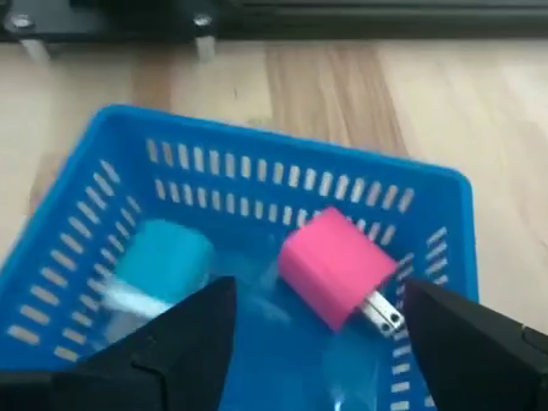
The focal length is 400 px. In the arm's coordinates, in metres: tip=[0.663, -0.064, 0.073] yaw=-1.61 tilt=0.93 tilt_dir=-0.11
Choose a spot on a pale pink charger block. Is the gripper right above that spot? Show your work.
Pale pink charger block: pixel (335, 267)
Spot straight below the gripper: (294, 354)
Offset right in the picture ≈ 0.013 m
Offset up in the picture ≈ 0.026 m
Picture right, in the arm's axes = (cos(yaw), sin(yaw)) = (cos(-1.61), sin(-1.61)) = (-0.039, -0.999)
Picture up, in the arm's axes = (-sin(yaw), cos(yaw)) = (0.999, -0.039)
Move = offset right · picture right + offset up · picture up = 0.013 · (-0.039, -0.999) + 0.026 · (0.999, -0.039) = (0.025, -0.014) m
New position = tip + move = (0.663, -0.064) + (0.025, -0.014) = (0.688, -0.078) m
Distance to move = √(0.025² + (-0.014)²) = 0.029 m
Lined up (within 0.02 m)? 0.029 ≥ 0.02, so no
